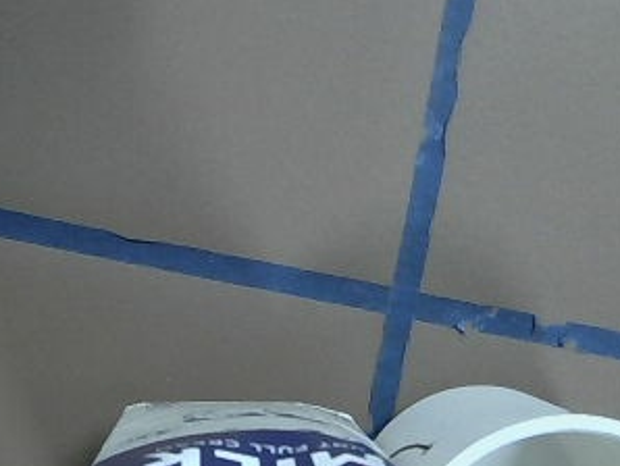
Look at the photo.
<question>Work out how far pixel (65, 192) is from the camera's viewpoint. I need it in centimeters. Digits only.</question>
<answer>33.2</answer>
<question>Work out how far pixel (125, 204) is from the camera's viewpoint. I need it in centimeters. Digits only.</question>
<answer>33.5</answer>
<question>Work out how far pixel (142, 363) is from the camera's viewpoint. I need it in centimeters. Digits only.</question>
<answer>33.4</answer>
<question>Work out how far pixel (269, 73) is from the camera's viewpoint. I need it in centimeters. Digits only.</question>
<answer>34.2</answer>
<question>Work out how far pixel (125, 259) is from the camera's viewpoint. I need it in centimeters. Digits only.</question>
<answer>33.4</answer>
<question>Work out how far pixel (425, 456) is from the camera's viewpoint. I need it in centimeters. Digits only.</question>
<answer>28.1</answer>
